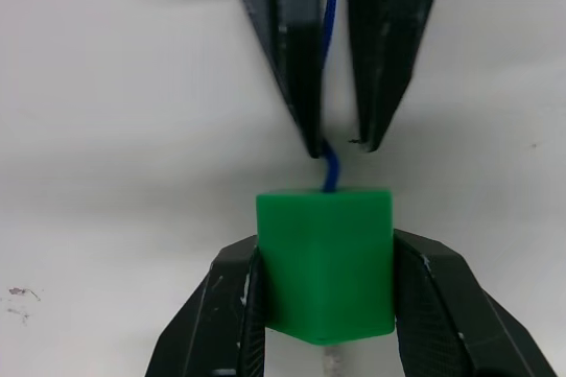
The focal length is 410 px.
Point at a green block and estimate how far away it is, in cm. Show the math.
Location: (324, 242)
Opposite edges: (324, 193), (327, 345)
Size in the image = √((327 − 324)² + (345 − 193)²) = 152 px
True size ≈ 2.9 cm
Depth = focal length × true size ÷ size in the image = 410 × 2.9 ÷ 152 = 7.8 cm
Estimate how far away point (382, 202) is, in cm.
8.4
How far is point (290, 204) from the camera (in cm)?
8.2
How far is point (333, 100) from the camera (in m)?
0.100
